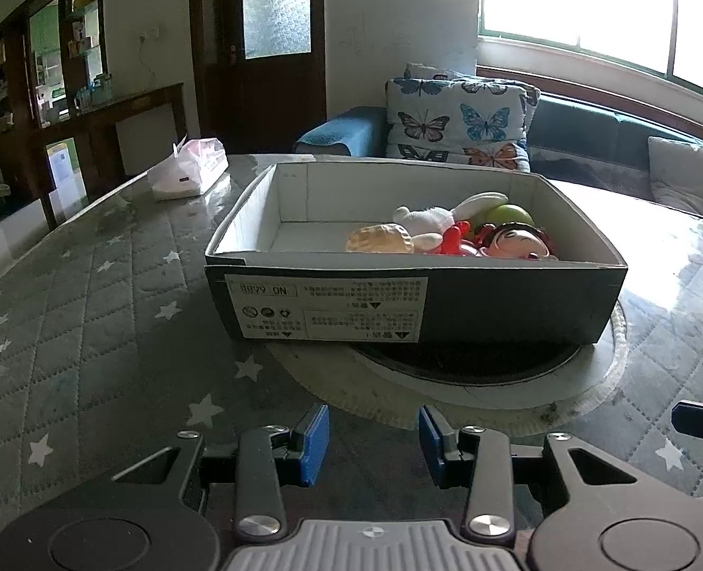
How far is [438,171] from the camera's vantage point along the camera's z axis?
0.384 m

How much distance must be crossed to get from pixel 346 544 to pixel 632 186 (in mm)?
2084

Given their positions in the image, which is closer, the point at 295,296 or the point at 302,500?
the point at 302,500

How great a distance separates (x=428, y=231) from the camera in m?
0.306

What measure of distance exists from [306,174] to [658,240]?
1.508ft

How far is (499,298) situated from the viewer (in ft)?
0.767

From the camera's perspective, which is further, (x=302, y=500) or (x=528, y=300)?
(x=528, y=300)

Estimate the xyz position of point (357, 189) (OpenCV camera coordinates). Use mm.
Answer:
(6, -99, 398)

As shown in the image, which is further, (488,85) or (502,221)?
(488,85)

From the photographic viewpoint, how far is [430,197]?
398mm

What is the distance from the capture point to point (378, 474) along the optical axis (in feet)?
0.614

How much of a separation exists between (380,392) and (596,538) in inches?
7.58

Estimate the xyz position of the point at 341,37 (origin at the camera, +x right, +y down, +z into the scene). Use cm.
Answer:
(-7.1, -131.5, 179.4)

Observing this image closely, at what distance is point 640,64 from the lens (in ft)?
6.057

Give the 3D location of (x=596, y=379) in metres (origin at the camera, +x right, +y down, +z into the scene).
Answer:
(0.170, 0.063, 0.231)

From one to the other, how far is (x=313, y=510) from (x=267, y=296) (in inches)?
5.04

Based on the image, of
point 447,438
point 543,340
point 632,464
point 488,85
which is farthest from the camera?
point 488,85

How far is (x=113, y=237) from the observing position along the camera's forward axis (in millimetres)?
446

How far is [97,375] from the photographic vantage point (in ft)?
0.814

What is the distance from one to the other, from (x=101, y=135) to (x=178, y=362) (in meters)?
3.010

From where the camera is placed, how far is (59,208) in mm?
2863

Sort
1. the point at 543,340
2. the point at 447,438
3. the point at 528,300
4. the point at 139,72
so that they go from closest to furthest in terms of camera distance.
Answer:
the point at 447,438 < the point at 528,300 < the point at 543,340 < the point at 139,72

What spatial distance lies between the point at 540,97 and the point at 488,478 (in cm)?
197.6
